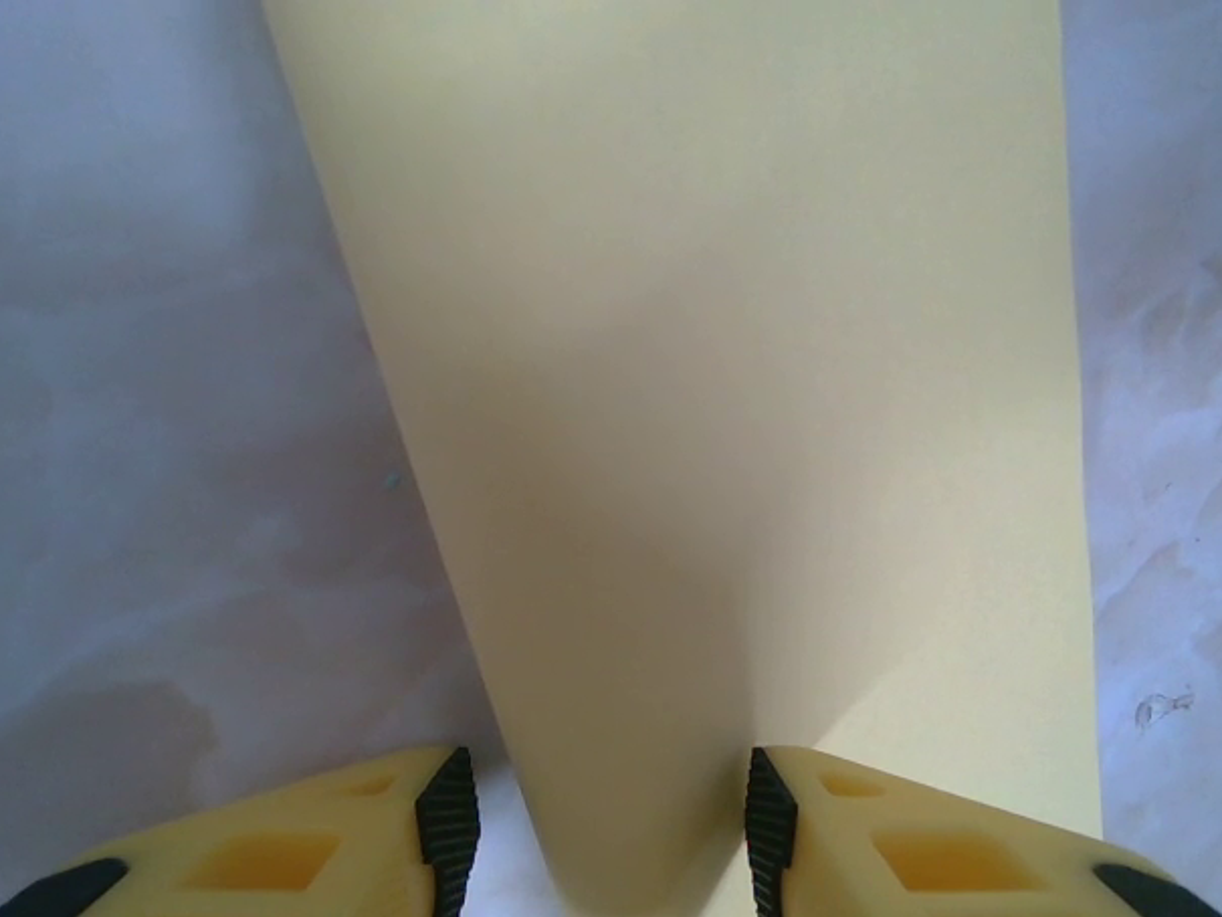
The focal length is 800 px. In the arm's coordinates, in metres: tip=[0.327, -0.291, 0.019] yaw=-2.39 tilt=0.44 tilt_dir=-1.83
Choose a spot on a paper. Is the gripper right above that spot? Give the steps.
Paper: pixel (695, 404)
Spot straight below the gripper: (594, 763)
Error right in the image ≈ 0.012 m
Error up in the image ≈ 0.044 m
Image right, in the arm's axes = (cos(yaw), sin(yaw)) = (cos(-2.39), sin(-2.39)) = (-0.731, -0.683)
Image up, in the arm's axes = (-sin(yaw), cos(yaw)) = (0.683, -0.731)
Move = error right × image right + error up × image up = 0.012 × (-0.731, -0.683) + 0.044 × (0.683, -0.731) = (0.021, -0.040) m
Goal = tip + move = (0.327, -0.291) + (0.021, -0.040) = (0.348, -0.331) m
Length of the move = √(0.021² + (-0.040)²) = 0.045 m
Lined up (within 0.02 m)? 0.045 ≥ 0.02, so no
